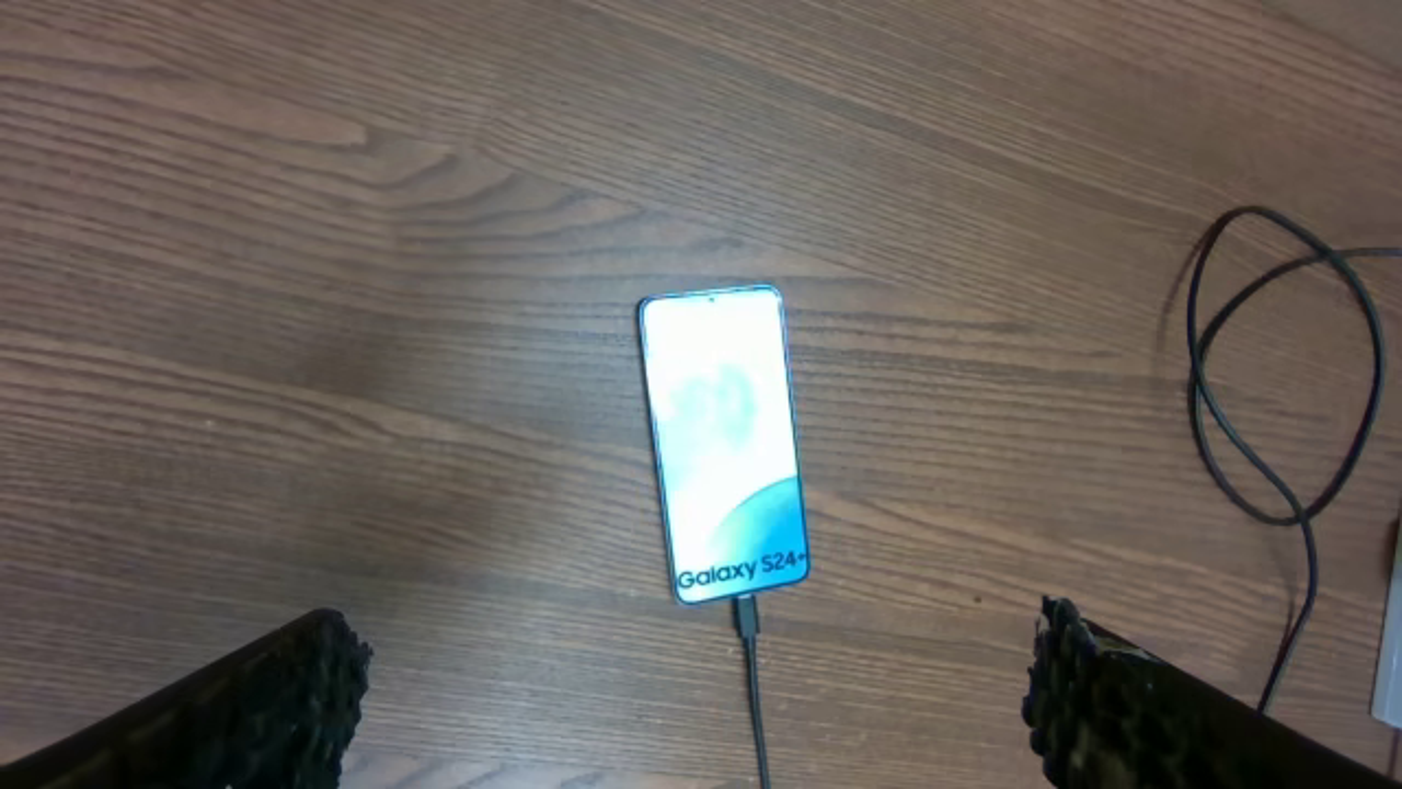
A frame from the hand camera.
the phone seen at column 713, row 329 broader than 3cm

Yes.

